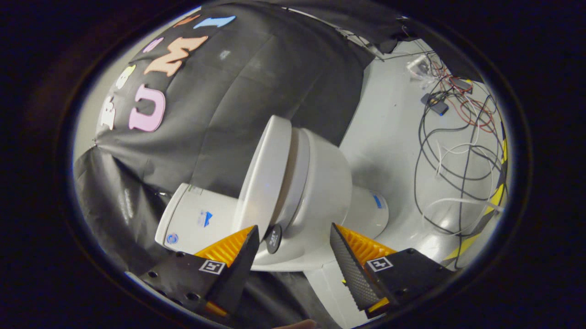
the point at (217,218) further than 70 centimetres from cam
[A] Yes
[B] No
B
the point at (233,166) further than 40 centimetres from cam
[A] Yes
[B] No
A
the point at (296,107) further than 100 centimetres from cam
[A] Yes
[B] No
B
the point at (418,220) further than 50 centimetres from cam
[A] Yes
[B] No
B
